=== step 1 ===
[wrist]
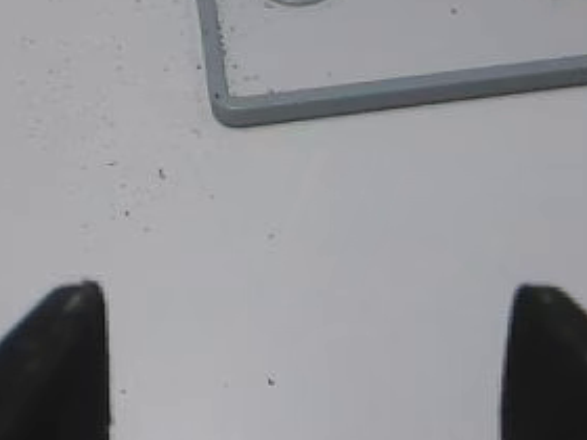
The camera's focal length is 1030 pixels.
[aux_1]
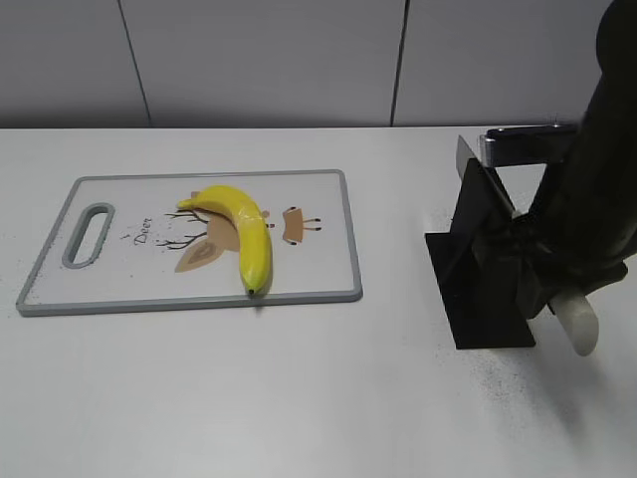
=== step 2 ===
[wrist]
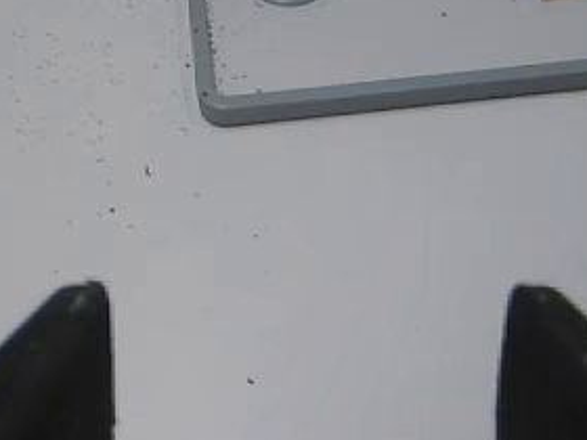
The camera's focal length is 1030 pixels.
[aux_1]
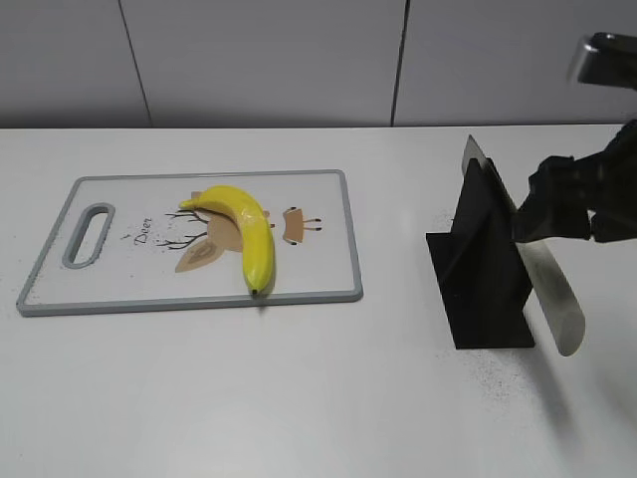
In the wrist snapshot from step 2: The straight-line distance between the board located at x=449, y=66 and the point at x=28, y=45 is 7 inches.
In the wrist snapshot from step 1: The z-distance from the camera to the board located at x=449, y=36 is 17 inches.
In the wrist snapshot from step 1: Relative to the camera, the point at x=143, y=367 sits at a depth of 15 inches.
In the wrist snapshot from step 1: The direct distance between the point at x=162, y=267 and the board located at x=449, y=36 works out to 6 inches.
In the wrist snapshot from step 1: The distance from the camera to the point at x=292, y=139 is 17 inches.
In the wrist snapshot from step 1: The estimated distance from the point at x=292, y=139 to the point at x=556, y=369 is 13 inches.
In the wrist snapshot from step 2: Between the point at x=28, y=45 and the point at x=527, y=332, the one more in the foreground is the point at x=527, y=332.
